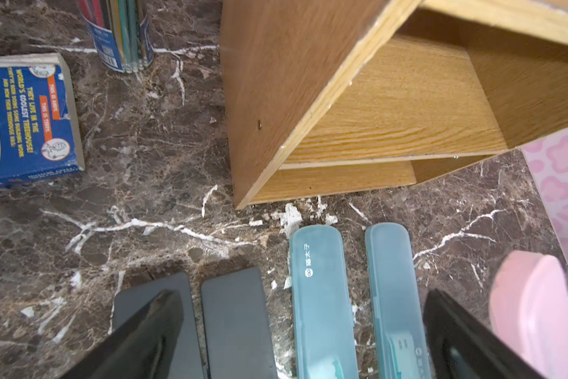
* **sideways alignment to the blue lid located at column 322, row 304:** 1.0 inches to the right.
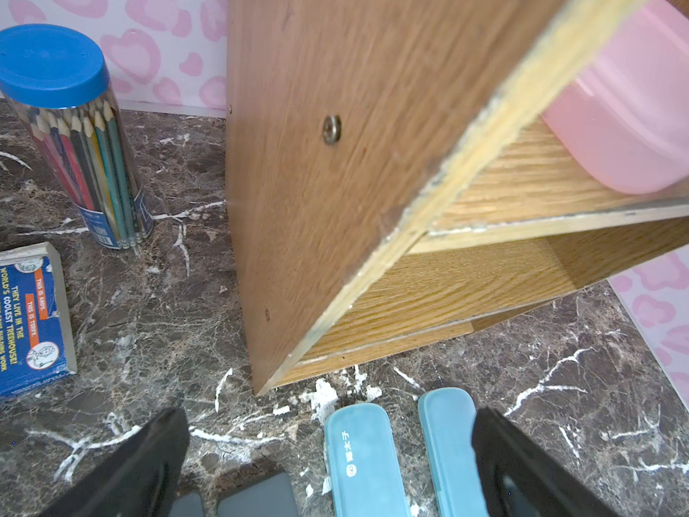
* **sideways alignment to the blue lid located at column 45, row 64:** 7.6 inches to the left.
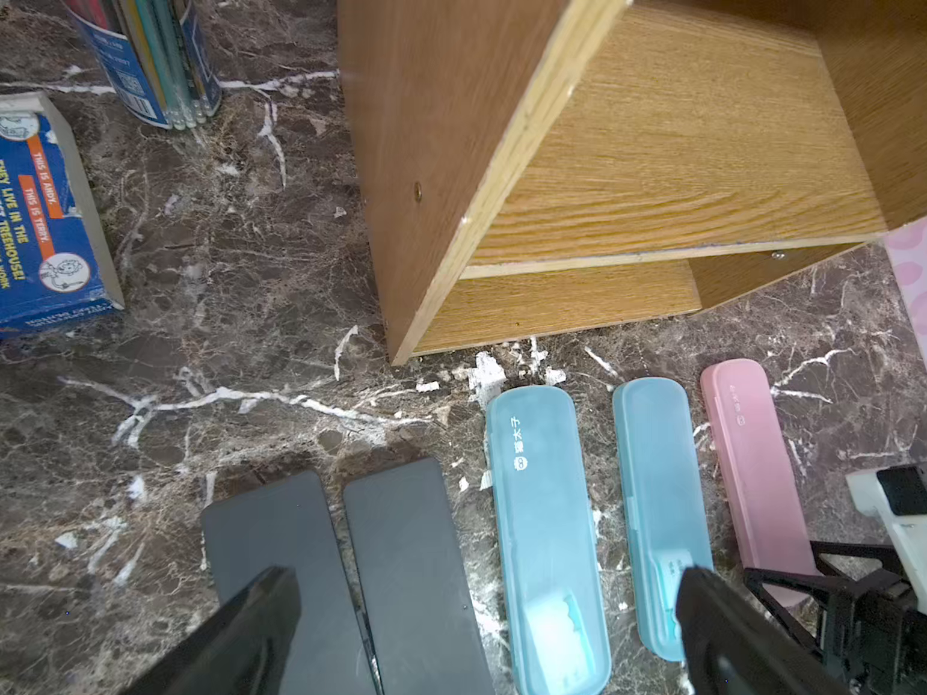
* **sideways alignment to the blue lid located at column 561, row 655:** 2.2 inches to the right.
